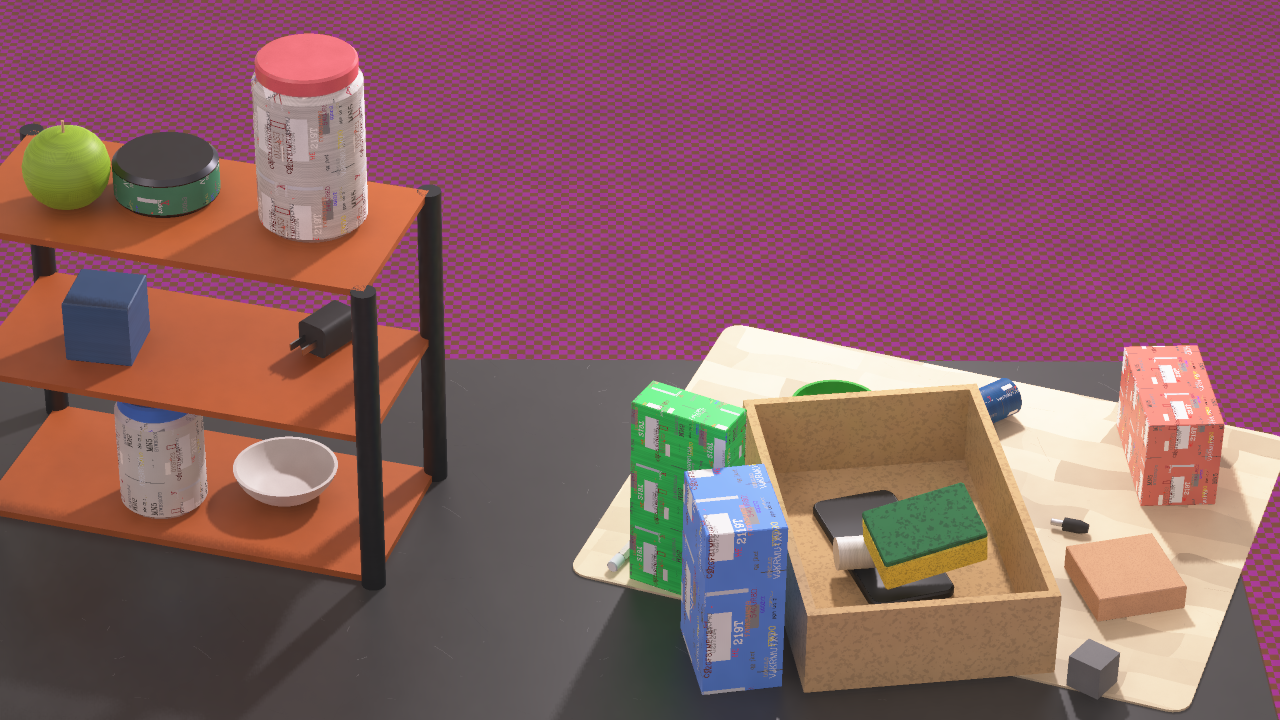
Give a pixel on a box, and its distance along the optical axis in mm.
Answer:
(1125, 577), 2885 mm

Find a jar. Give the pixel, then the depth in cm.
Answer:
(160, 460), 293.0 cm

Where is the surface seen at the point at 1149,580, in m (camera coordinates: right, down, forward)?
(0.410, 0.177, 2.882)

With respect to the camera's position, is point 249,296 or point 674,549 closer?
point 674,549

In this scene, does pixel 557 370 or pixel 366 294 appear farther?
pixel 557 370

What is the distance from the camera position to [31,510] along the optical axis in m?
2.977

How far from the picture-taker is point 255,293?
190.29 inches

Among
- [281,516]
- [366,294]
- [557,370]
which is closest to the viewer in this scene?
[366,294]

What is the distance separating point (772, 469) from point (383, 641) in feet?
1.136

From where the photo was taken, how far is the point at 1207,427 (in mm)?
2966

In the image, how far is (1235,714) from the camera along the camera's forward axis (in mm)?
2779

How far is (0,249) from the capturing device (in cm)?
492.1

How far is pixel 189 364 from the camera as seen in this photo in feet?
9.566

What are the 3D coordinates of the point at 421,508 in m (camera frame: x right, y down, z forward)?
(-0.183, 0.124, 2.996)

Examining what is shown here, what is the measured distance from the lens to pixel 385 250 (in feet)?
9.206

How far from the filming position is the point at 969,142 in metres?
5.199

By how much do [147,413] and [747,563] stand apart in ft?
1.724

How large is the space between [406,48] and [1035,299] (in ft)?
3.700

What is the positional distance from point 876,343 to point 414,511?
72.12 inches
